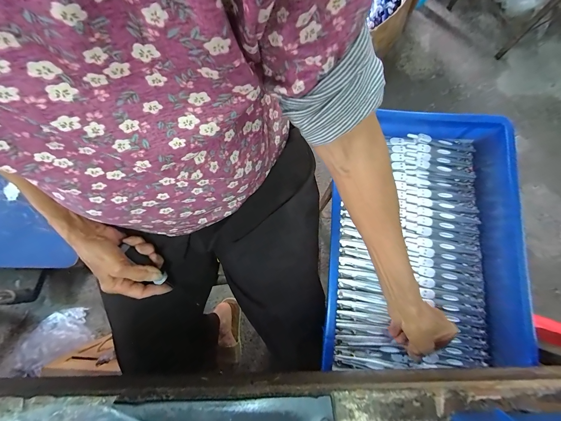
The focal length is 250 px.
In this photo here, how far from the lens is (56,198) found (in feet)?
0.824

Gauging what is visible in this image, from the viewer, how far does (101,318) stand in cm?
91.9

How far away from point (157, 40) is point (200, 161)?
10.7 centimetres

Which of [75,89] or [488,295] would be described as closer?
[75,89]

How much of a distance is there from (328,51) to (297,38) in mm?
20

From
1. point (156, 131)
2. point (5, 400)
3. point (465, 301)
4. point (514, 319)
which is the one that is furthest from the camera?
point (465, 301)

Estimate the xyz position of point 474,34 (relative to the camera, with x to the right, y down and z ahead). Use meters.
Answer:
(0.935, -0.847, 1.207)

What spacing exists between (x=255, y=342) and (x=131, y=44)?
36.97 inches

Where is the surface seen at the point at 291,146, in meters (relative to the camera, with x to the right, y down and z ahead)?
(0.018, -0.099, 0.386)

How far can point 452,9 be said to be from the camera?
49.22 inches

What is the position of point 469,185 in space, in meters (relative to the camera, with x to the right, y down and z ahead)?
(0.340, -0.045, 0.451)

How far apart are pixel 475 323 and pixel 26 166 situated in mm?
595

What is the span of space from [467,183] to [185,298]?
1.919 feet

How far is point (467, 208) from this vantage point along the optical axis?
0.437 m

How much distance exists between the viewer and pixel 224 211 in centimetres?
35.0

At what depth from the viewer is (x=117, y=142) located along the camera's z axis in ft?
0.557

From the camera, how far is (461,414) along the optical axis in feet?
0.801

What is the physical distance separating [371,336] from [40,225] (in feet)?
3.579

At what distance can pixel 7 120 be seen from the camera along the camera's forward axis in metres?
0.171

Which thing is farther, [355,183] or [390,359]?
[390,359]

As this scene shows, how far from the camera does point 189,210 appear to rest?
0.293 metres

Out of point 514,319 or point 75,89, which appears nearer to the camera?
point 75,89

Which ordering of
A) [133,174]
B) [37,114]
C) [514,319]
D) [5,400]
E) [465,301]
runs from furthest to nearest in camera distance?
[465,301]
[514,319]
[5,400]
[133,174]
[37,114]
